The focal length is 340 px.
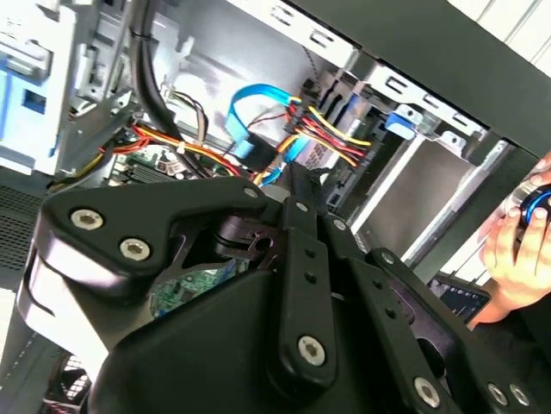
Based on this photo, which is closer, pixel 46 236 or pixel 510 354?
pixel 46 236

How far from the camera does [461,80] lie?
0.177 metres

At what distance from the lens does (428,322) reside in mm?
101

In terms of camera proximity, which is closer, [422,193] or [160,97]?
[160,97]

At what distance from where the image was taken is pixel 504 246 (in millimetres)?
422

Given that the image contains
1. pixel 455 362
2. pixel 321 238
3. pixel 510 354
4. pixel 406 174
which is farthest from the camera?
pixel 510 354

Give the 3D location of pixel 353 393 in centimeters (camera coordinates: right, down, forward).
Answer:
(1.6, 3.8, 6.7)

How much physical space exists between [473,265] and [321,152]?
14.21 inches

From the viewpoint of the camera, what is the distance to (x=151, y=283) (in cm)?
7.1

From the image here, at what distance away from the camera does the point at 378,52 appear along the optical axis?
16.8 centimetres

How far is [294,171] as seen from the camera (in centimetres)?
15.0

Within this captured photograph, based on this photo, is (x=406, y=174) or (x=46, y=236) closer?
(x=46, y=236)

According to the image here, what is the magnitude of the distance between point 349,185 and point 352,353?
6.18 inches

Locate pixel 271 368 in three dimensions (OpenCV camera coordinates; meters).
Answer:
(-0.001, 0.030, 0.062)

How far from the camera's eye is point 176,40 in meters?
0.258

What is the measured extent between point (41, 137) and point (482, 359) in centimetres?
20.9

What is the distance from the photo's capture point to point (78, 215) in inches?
2.77

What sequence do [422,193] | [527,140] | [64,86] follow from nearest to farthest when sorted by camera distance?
[64,86] < [527,140] < [422,193]

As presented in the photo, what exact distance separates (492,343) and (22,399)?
0.723 meters

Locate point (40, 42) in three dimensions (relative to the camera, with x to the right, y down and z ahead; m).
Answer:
(-0.110, -0.077, 0.159)

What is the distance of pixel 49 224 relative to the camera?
0.065m

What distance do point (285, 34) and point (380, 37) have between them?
0.151 feet

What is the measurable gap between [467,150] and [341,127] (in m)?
0.078
